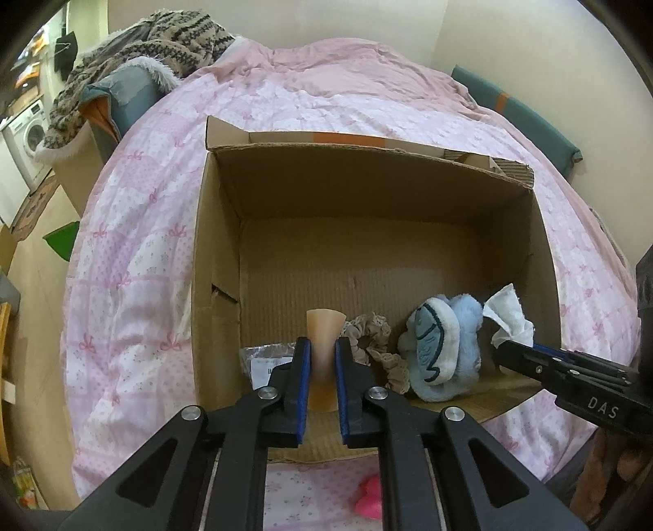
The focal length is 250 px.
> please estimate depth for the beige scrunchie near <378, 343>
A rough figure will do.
~0.21 m.
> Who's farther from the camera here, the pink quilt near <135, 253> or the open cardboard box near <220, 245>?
The pink quilt.
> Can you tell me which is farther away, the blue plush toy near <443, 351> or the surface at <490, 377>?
The surface at <490, 377>.
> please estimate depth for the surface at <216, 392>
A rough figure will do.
~0.13 m.
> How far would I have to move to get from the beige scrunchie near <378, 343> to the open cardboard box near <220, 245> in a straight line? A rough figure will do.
~0.15 m.
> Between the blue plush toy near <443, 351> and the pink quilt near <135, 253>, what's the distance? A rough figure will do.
~0.32 m.
